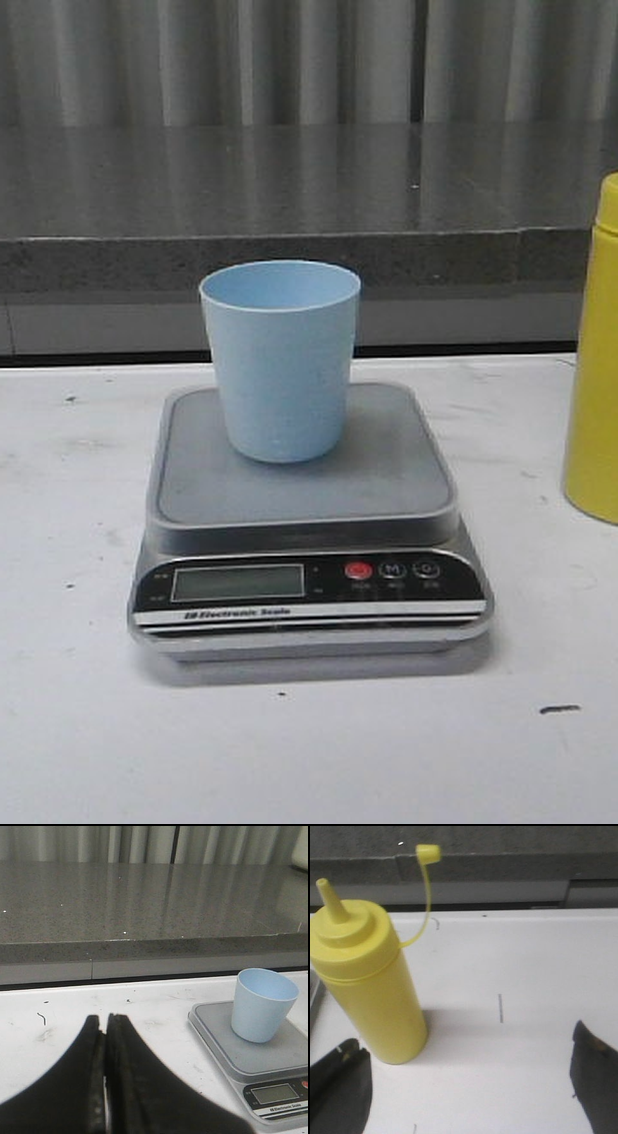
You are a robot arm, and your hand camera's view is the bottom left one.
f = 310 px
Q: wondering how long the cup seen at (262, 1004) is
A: approximately 0.101 m
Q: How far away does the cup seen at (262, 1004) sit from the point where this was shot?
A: approximately 0.393 m
